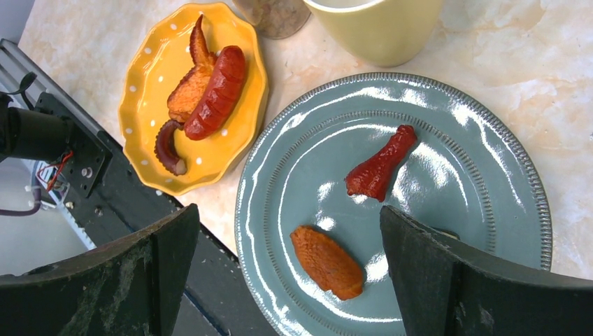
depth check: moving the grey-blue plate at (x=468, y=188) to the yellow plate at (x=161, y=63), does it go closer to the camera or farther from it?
farther
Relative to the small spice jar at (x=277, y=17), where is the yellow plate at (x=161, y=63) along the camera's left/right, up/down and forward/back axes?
left: 13.7 cm, then down: 1.1 cm, then forward: 8.2 cm
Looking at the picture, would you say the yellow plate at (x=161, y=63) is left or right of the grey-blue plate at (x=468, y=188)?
left
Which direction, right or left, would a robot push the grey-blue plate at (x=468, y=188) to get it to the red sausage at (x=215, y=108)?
left
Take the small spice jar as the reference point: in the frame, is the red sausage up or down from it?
down
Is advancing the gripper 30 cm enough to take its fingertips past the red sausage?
yes
